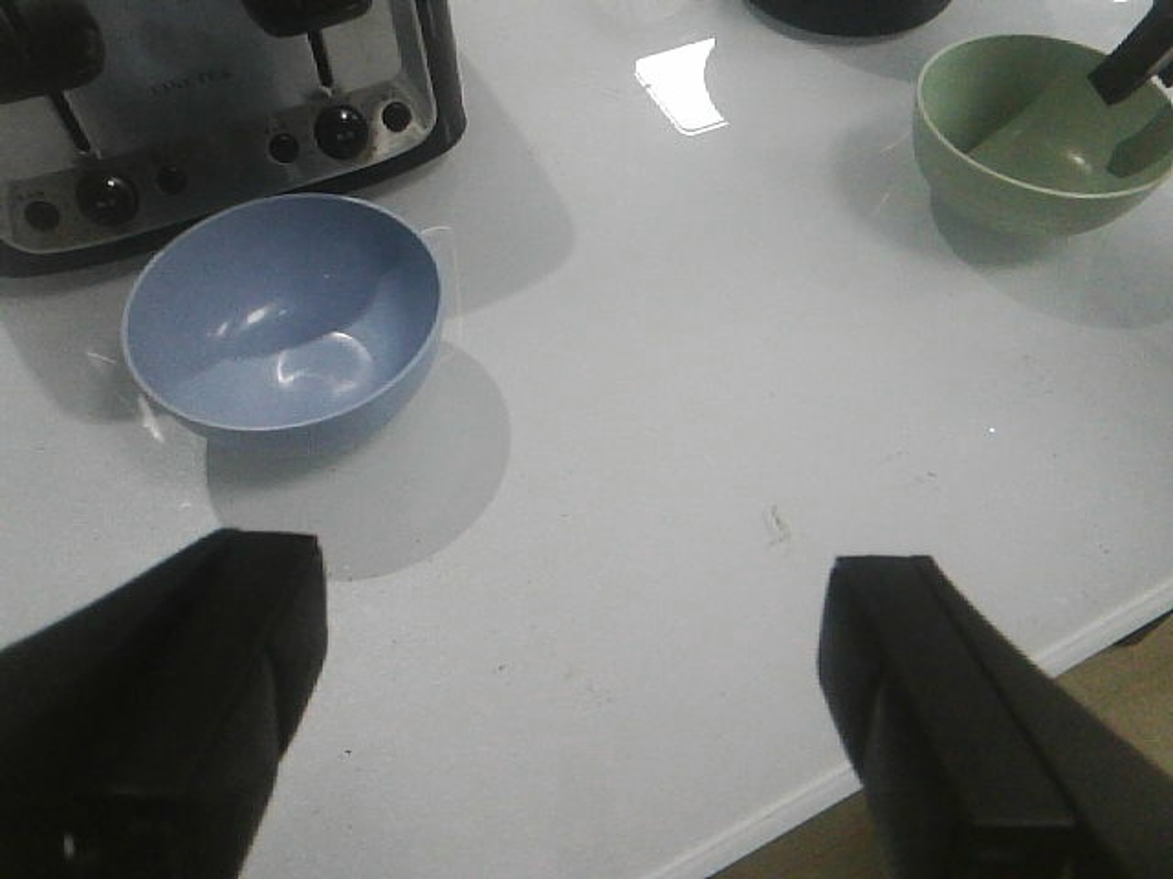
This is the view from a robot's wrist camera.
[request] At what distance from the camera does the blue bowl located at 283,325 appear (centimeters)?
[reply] Maybe 44 centimeters.
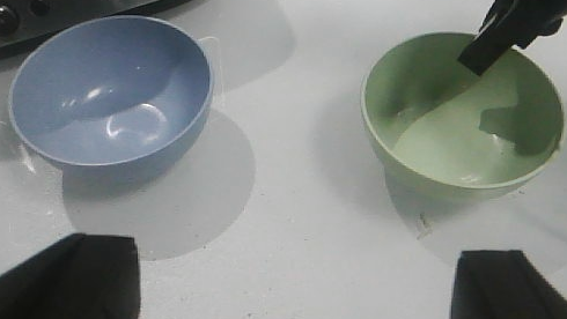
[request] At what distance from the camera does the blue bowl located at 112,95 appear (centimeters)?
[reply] Maybe 44 centimeters.
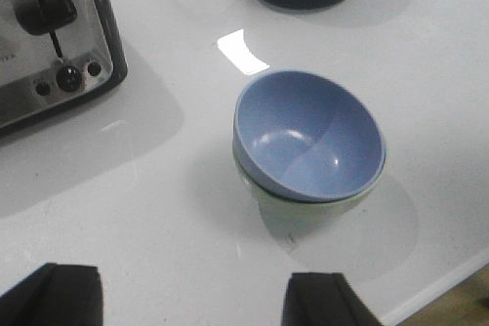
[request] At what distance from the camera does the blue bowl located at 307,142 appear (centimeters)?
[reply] Maybe 48 centimeters.
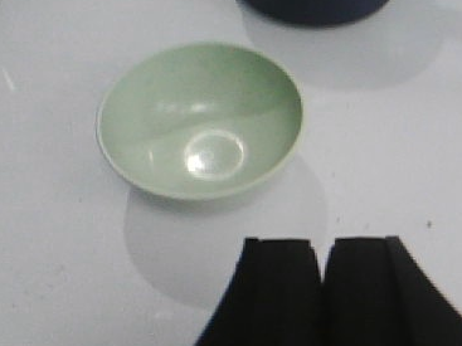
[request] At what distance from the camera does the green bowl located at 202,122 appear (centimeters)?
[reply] Maybe 48 centimeters.
